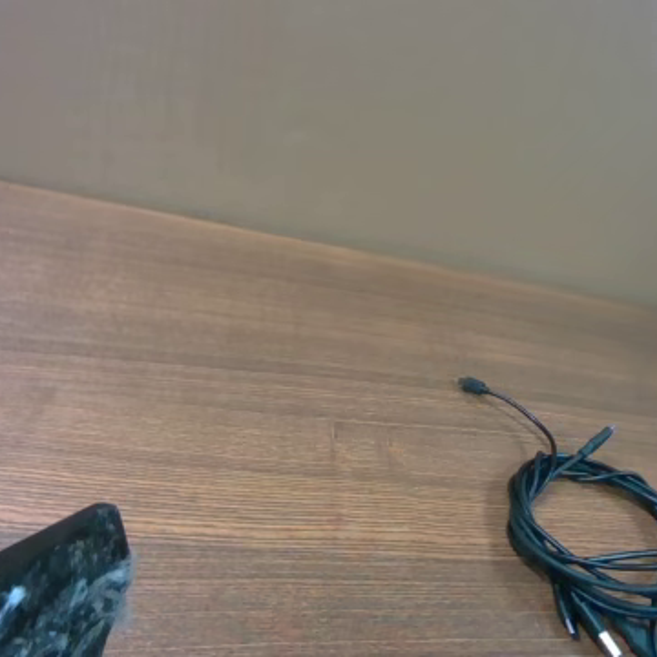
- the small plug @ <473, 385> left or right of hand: Right
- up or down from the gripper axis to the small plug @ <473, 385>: Down
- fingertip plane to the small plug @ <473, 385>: 13 inches
